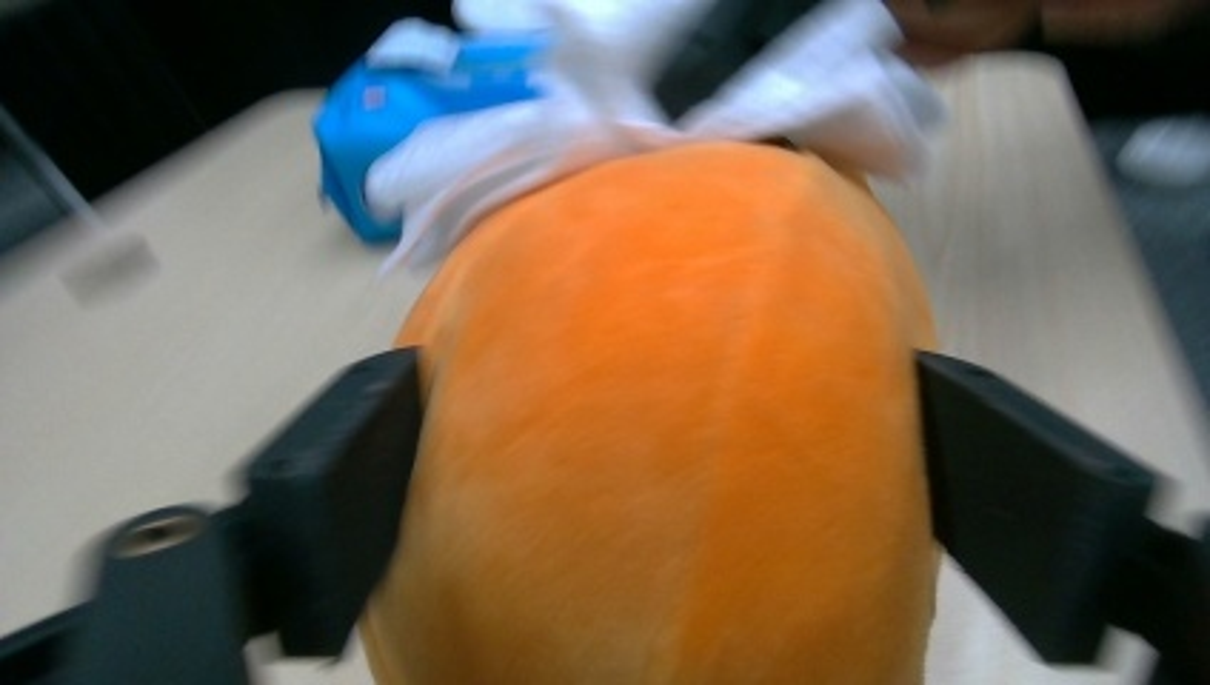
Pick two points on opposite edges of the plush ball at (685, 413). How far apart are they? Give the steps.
Real size ≈ 6.1 cm
Endpoints: (429, 413), (917, 413)
Apparent size = 917 - 429 = 488 px
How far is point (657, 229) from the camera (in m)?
0.078
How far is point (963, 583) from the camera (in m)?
0.156
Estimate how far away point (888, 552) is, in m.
0.067
